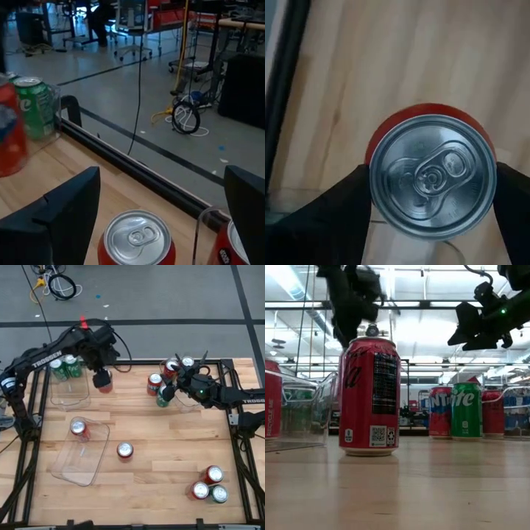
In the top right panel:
What is the fingertip distance to the red can near (432,180)? Answer in a sentence.
Answer:
The distance from the fingertips to the red can near (432,180) is 1.2 cm.
